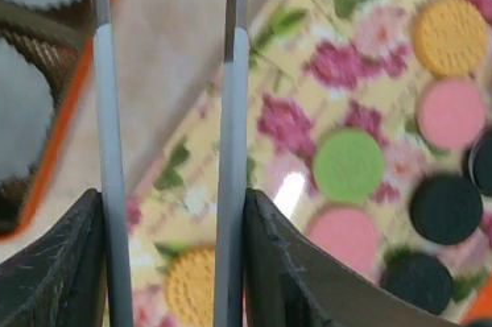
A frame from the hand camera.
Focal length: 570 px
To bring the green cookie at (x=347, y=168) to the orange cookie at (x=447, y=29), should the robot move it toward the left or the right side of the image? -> right
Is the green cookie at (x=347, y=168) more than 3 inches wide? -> no
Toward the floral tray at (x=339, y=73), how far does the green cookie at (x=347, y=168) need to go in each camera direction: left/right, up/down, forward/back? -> 0.1 inches left, 2.3 inches up, 0.2 inches forward
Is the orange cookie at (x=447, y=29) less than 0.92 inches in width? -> no
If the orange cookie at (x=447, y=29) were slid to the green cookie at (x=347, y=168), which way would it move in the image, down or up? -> down
